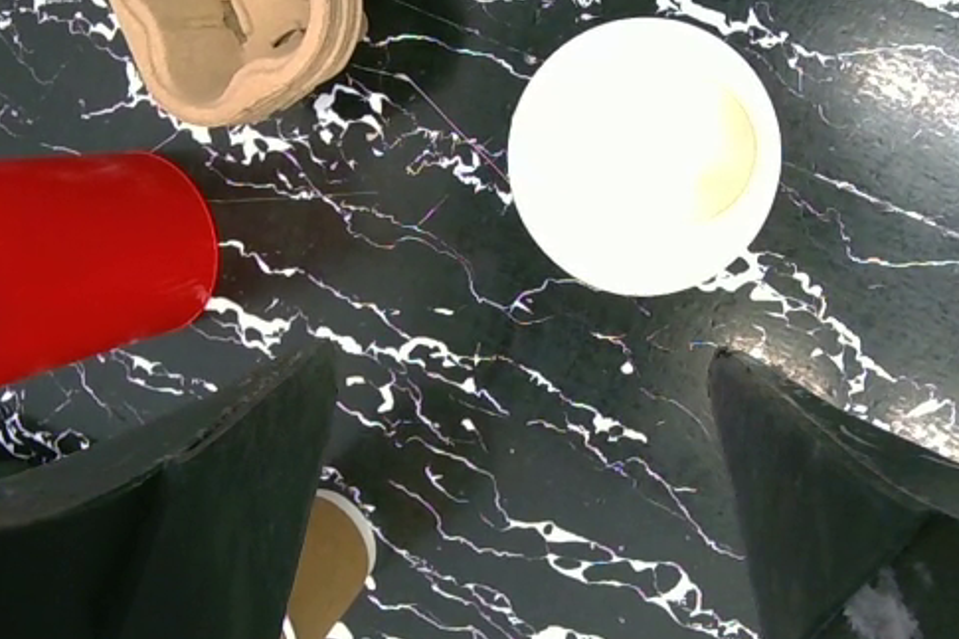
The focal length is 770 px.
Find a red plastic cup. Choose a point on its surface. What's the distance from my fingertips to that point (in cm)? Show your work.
Where the fingertips would meet: pixel (520, 364), depth ≈ 14.9 cm
Red plastic cup: pixel (56, 262), depth ≈ 33.9 cm
Ahead = object depth − fingertip depth = 33.9 − 14.9 = 19.0 cm
Right of the fingertips ≈ -20.9 cm
Down from the fingertips ≈ -2.0 cm
Distance = √(ahead² + right² + down²) = √(19.0² + (-20.9)² + (-2.0)²) = 28.3 cm
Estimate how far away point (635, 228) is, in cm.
24.9
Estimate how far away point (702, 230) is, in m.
0.24
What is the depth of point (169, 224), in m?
0.40
